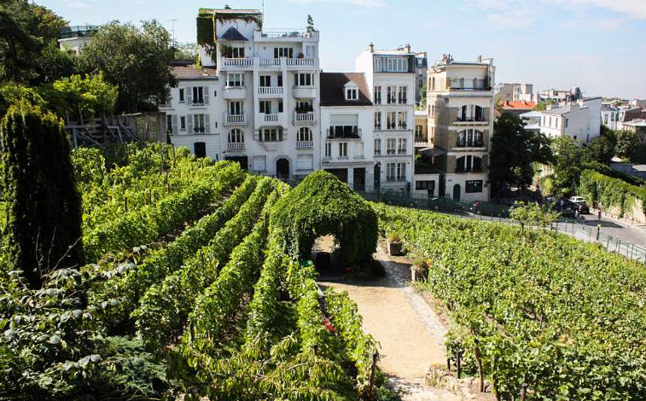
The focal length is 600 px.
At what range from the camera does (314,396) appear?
1031 centimetres

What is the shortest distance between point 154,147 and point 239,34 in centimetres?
1843

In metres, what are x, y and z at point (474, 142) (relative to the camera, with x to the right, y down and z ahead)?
(14.63, -5.58, 58.21)

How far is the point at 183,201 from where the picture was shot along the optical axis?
25888 mm

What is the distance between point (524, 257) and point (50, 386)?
964 inches

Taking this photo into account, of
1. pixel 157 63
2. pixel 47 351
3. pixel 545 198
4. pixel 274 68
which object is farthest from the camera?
pixel 545 198

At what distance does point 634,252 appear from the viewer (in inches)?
1639

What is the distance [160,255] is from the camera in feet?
60.6

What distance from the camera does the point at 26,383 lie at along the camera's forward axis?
291 inches

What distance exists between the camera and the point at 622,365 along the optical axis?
523 inches

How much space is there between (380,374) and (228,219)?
15.3 meters

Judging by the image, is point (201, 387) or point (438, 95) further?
point (438, 95)

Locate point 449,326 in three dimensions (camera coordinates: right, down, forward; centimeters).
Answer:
(414, 413, 1970)

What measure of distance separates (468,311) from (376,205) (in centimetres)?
2187

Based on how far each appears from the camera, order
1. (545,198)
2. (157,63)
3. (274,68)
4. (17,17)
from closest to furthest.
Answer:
(17,17) → (157,63) → (274,68) → (545,198)

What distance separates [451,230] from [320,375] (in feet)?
73.9

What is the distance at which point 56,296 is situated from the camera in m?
7.66

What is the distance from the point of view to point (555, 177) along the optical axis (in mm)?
64830

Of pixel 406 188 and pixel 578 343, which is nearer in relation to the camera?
pixel 578 343

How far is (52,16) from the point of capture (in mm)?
63317

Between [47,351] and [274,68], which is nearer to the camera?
[47,351]

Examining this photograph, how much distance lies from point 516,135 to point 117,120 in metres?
36.7

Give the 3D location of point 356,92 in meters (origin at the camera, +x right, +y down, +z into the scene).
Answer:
(3.05, -9.89, 55.12)
